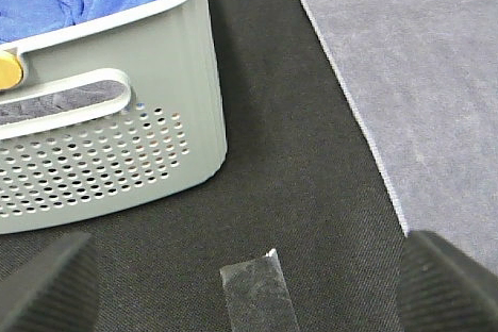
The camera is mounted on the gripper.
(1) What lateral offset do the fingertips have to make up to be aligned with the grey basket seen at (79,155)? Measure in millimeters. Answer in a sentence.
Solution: The left/right gap between the gripper fingers and the grey basket seen at (79,155) measures 111mm left.
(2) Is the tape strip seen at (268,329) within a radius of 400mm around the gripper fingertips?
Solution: Yes.
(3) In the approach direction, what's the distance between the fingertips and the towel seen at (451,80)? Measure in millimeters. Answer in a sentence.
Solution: In the pointing direction, the distance still to close between the jaws and the towel seen at (451,80) is 368mm.
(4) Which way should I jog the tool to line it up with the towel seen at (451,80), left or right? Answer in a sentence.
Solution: Measured against the claw, the towel seen at (451,80) lies right.
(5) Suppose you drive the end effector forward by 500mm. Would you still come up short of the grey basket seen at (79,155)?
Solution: No.
